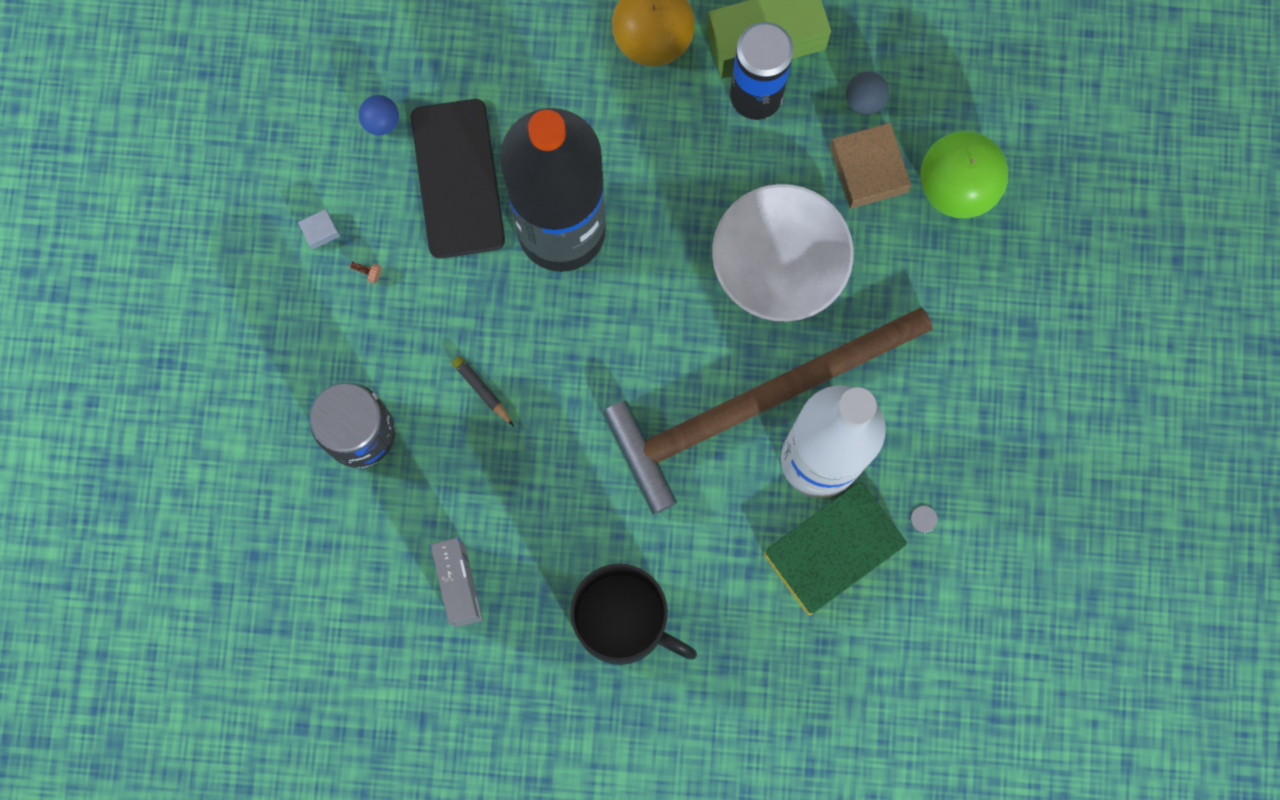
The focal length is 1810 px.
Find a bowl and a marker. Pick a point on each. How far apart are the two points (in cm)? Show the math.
Bowl: at (782, 252), depth: about 178.4 cm
Marker: at (480, 388), depth: about 175.1 cm
Offset across the image: about 32.4 cm
Depth offset = 178.4 - 175.1 = 3.3 cm
Distance = sqrt(offset across the image^2 + depth offset^2) = sqrt(32.4^2 + 3.3^2) = 32.6 cm
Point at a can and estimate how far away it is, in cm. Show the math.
Position in the image: (761, 70)
Edge pixels: (734, 66), (787, 75)
Size in the image = sqrt((787 - 734)^2 + (75 - 66)^2) = 54 px
Physical size: about 5.1 cm
Depth = focal length * physical size / size in the image = 1810 * 5.1 / 54 = 170.9 cm
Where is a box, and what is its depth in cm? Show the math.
Position in the image: (870, 165)
Edge pixels: (859, 131), (881, 199)
Size in the image = sqrt((881 - 859)^2 + (199 - 131)^2) = 71 px
Physical size: about 7.2 cm
Depth = focal length * physical size / size in the image = 1810 * 7.2 / 71 = 183.5 cm
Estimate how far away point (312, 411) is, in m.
1.662
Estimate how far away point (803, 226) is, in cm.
178.7
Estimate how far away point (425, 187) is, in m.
1.790
